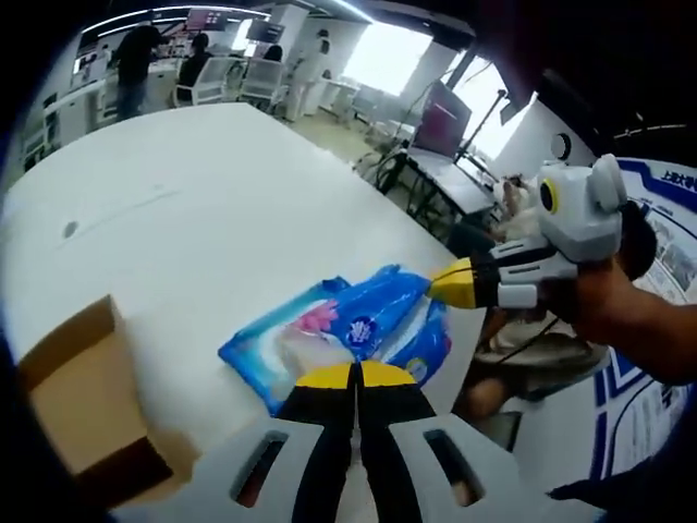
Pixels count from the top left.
<question>Estimate how far the spot at pixel (518, 150) lies from the spot at pixel (162, 247) in the physical scene.
a) 323.1 cm
b) 163.9 cm
c) 230.2 cm
d) 453.7 cm</question>
<answer>d</answer>
<question>what is distance of the spot at pixel (184, 174) to the camera
a) 34.3 cm
b) 22.6 cm
c) 14.9 cm</question>
<answer>a</answer>
<question>Now find how far the spot at pixel (438, 174) is from the spot at pixel (184, 174).
a) 31.8 cm
b) 16.0 cm
c) 63.3 cm</question>
<answer>c</answer>
<question>For this image, determine the depth of the spot at pixel (438, 174).
a) 59.4 cm
b) 84.7 cm</question>
<answer>a</answer>
<question>Find the distance between the spot at pixel (518, 150) and the camera.
a) 649.0 cm
b) 1425.4 cm
c) 3130.6 cm
d) 295.5 cm</question>
<answer>d</answer>
<question>Give the depth of the spot at pixel (398, 221) relative to the camera.
a) 245.8 cm
b) 53.2 cm
c) 528.4 cm
d) 114.3 cm</question>
<answer>b</answer>
<question>30 cm — is the spot at pixel (251, 191) closer than that to the camera?
a) Yes
b) No</question>
<answer>b</answer>
<question>Quick one: depth of the spot at pixel (477, 130)?
a) 523.3 cm
b) 66.9 cm
c) 132.9 cm
d) 263.7 cm</question>
<answer>c</answer>
